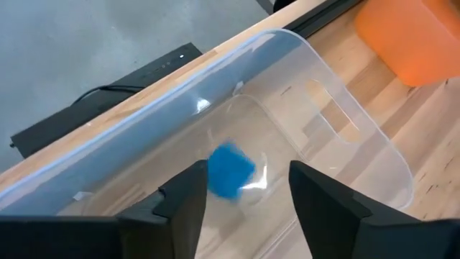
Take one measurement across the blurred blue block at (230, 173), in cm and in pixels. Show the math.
Real span ≈ 3.0 cm
Edges: (209, 157), (244, 184)
Apparent span = sqrt((244 - 209)^2 + (184 - 157)^2) = 44 px
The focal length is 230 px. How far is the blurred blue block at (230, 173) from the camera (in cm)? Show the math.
Distance = focal length * real span / apparent span = 230 * 3.0 / 44 = 15.7 cm
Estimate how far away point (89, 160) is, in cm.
12.2
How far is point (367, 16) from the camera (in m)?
0.253
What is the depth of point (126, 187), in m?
0.177
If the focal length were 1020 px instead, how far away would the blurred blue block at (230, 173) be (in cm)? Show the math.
Distance = focal length * real span / apparent span = 1020 * 3.0 / 44 = 69.5 cm
